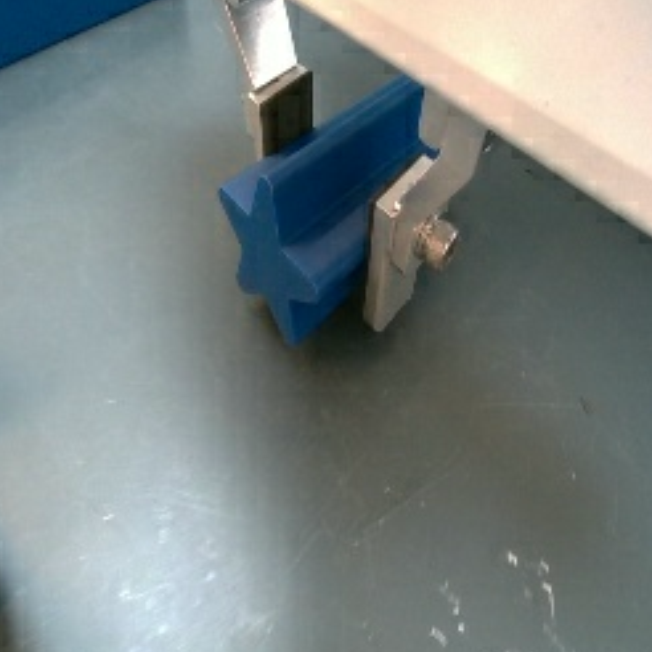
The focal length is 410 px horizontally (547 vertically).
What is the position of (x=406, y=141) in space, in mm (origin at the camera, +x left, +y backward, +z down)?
(-29, -148, -49)

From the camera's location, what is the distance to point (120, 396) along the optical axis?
0.126m

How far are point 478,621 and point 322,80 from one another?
0.202 meters

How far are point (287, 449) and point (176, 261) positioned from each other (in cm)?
7.1

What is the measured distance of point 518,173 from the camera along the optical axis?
0.203m

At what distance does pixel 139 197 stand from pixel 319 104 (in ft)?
0.323

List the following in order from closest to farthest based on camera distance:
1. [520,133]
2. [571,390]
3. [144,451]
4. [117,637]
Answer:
[520,133]
[117,637]
[144,451]
[571,390]

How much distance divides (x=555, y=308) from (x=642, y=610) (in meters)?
0.080

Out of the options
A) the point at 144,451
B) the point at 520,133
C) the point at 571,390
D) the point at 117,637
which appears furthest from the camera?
the point at 571,390

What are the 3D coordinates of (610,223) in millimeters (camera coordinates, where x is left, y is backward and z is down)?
(-130, -191, -35)

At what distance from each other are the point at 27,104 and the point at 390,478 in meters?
0.209

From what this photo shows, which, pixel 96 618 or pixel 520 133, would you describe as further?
pixel 96 618

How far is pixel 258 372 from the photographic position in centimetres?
13.5

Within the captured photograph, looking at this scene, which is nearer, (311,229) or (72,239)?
(311,229)

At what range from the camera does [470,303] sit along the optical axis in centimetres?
15.9

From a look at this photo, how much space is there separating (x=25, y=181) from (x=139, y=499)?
4.81 inches

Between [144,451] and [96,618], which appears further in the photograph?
[144,451]

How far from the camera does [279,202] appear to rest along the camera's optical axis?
111mm

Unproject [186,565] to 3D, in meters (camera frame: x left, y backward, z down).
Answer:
(0.036, -0.105, 0.047)

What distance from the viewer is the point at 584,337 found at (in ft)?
0.514

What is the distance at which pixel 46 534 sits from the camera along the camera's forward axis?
4.12 inches

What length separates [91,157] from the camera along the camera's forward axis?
6.98 inches

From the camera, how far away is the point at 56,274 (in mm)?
145
